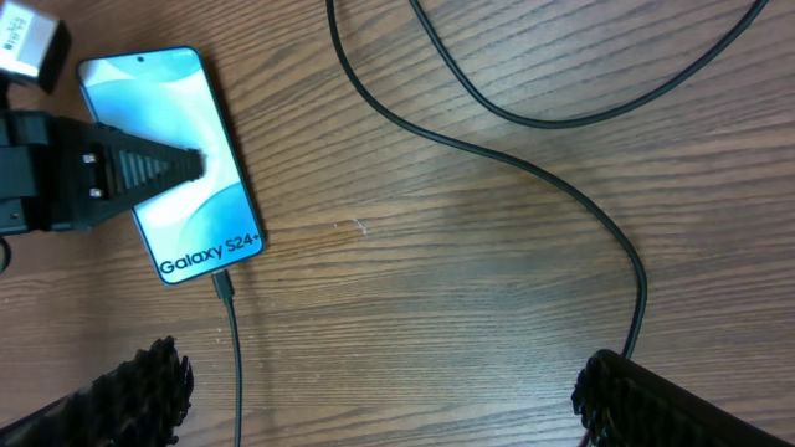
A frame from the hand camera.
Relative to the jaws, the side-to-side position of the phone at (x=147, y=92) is 0.17 metres to the left.
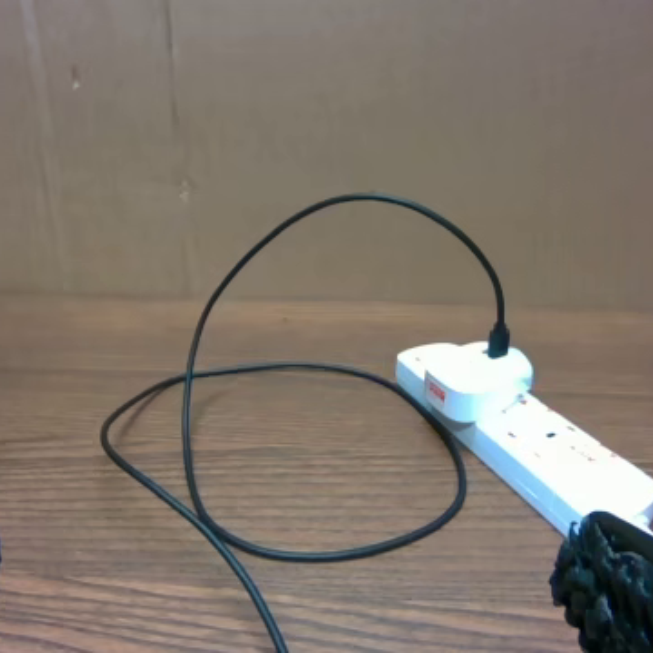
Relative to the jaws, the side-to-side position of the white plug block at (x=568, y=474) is 0.16 metres to the right.
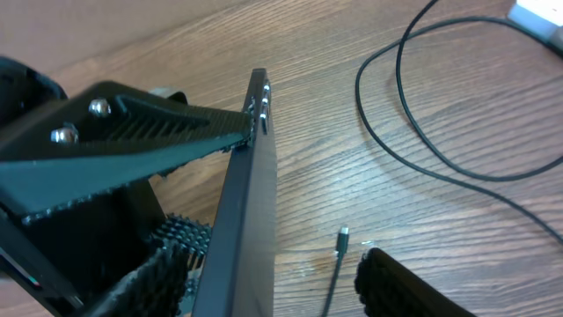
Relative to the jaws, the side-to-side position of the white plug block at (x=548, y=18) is 0.29 metres to the right.
